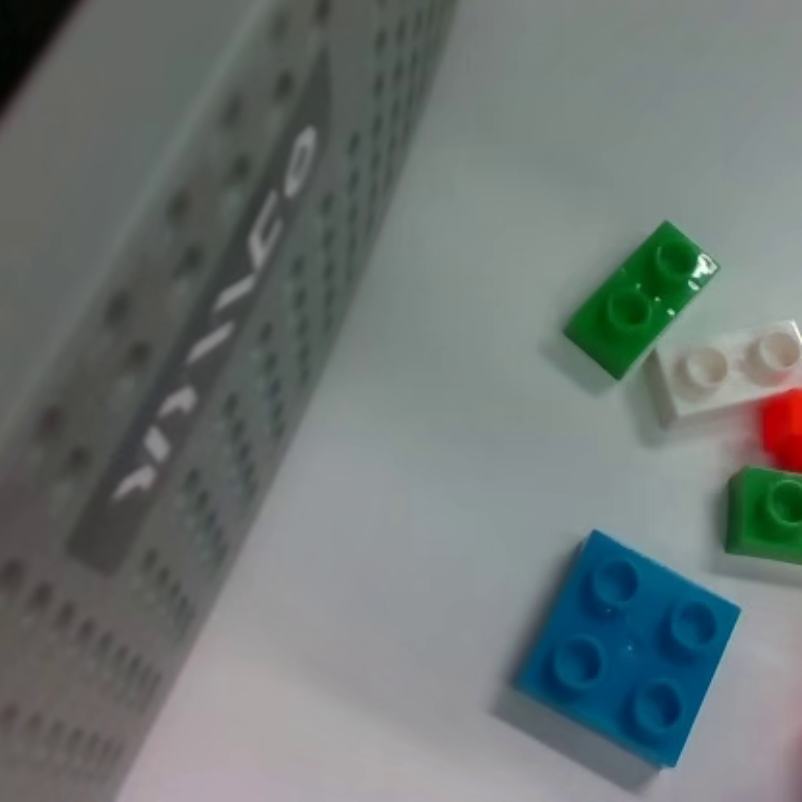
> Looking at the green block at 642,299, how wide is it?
0.016 m.
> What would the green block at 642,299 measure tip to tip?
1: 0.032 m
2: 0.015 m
1
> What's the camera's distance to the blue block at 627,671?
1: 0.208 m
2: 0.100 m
1
